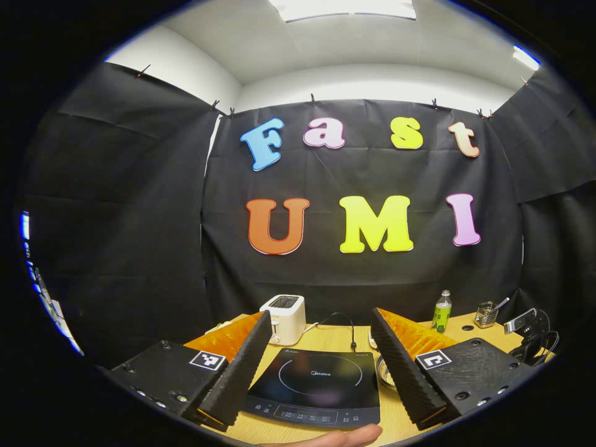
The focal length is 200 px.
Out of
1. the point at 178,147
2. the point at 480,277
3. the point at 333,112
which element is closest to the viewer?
the point at 480,277

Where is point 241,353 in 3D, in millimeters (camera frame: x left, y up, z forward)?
(32, -75, 79)

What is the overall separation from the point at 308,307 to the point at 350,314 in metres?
0.194

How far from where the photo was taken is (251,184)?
3.219 feet

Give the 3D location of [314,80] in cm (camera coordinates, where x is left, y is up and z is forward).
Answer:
(-10.3, 172.1, 157.7)

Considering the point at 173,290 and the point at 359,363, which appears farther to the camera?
the point at 173,290

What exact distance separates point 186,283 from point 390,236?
0.978 m

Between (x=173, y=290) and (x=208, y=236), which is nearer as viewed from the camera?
(x=173, y=290)

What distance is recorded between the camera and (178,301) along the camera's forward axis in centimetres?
72.9

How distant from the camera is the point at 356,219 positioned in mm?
859

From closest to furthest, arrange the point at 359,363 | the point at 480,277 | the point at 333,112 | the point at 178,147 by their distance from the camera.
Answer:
1. the point at 359,363
2. the point at 480,277
3. the point at 178,147
4. the point at 333,112

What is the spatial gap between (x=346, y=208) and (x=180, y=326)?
39.88 inches

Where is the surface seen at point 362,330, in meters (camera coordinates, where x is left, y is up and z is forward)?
(-0.235, -0.470, 0.629)

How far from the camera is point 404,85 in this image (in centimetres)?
123.5

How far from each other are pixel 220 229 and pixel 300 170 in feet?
1.707

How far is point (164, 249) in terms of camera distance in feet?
2.403

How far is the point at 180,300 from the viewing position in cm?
74.2

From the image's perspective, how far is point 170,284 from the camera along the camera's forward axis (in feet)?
2.363

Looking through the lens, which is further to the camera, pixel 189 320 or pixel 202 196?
pixel 202 196

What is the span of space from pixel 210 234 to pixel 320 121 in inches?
35.10

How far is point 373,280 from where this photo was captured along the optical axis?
78.7 centimetres

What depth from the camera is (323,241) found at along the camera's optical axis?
87.5cm

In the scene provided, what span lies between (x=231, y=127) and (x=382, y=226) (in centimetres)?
109.1
